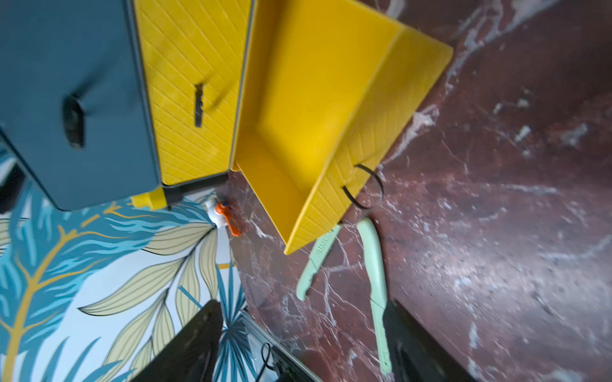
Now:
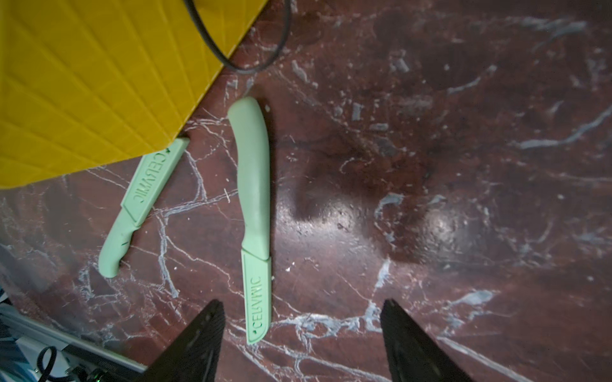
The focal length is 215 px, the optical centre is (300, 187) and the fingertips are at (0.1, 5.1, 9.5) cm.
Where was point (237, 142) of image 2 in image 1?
[362, 239]
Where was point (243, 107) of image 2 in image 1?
[363, 223]
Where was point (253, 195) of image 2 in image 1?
[375, 269]
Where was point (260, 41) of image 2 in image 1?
[369, 191]
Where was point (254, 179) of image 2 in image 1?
[373, 259]
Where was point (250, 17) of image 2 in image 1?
[363, 182]
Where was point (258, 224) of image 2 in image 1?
[379, 286]
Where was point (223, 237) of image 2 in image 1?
[360, 290]
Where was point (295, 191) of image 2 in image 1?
[399, 266]
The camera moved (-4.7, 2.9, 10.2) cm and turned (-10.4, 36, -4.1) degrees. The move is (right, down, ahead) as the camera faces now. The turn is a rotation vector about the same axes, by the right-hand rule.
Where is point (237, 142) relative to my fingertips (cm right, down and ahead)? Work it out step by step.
Same point in image 1: (362, 239)
Lens distortion: small, but non-square pixels can throw off triangulation
Depth by eye ~ 11.1 cm
Right of the camera = (x - centre x) * depth / focal length = (237 - 300) * 11.1 / 215 = -3.3 cm
Down from the camera = (y - centre y) * depth / focal length = (142 - 187) * 11.1 / 215 = -2.3 cm
Offset = (right, down, depth) - fingertips = (-3.3, -2.3, 11.1) - (0.1, 5.1, 9.5) = (-3.4, -7.4, 1.6) cm
Between the fingers? no
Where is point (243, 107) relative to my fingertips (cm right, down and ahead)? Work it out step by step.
Same point in image 1: (363, 223)
Lens distortion: small, but non-square pixels can throw off triangulation
Depth by eye ~ 10.3 cm
Right of the camera ~ -2.8 cm
Down from the camera ~ -3.6 cm
Offset = (right, down, depth) - fingertips = (-2.8, -3.6, 10.3) - (0.1, 5.1, 9.5) = (-2.9, -8.7, 0.8) cm
Between the fingers? no
